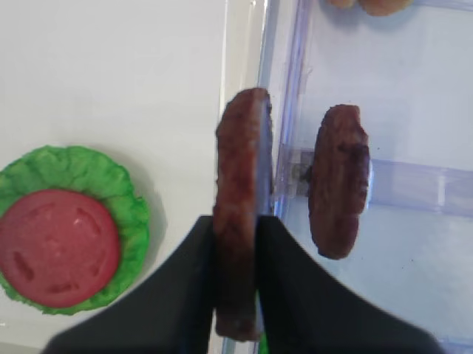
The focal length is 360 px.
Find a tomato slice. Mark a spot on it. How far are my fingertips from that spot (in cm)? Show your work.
Where the fingertips would meet: at (237, 239), depth ~ 12.2 cm
Tomato slice: at (60, 241), depth ~ 24.5 cm
Ahead = object depth - fingertip depth = 24.5 - 12.2 = 12.3 cm
Right of the fingertips ~ -12.0 cm
Down from the fingertips ~ 2.6 cm
Total distance = sqrt(ahead**2 + right**2 + down**2) = sqrt(12.3**2 + (-12.0)**2 + 2.6**2) = 17.4 cm
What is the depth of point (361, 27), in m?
0.261
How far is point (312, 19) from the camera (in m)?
0.262
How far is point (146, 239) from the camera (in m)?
0.249
